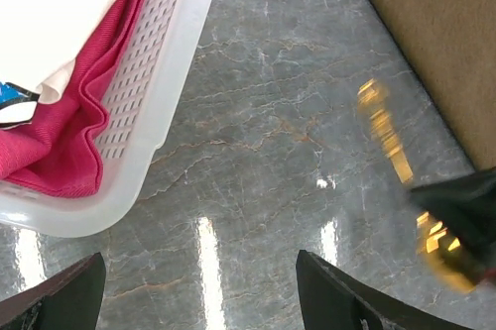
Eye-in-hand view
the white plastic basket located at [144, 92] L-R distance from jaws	Left: 0.032 m
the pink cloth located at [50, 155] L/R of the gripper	Left
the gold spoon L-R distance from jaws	Right: 0.206 m
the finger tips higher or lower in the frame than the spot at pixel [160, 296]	Higher
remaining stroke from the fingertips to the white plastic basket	0.112 m
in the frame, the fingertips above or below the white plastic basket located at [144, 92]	Below
